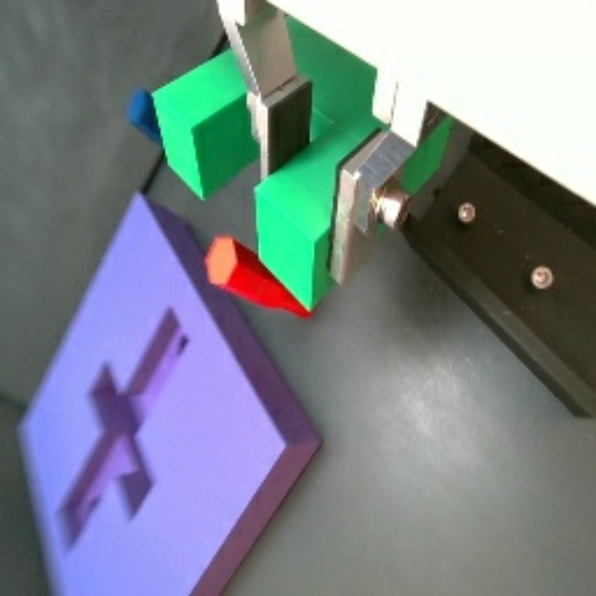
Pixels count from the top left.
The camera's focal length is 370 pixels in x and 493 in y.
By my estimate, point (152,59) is 381mm from the camera.
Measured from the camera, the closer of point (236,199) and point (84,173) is point (236,199).
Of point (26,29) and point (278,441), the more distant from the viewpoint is point (26,29).
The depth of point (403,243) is 255mm.
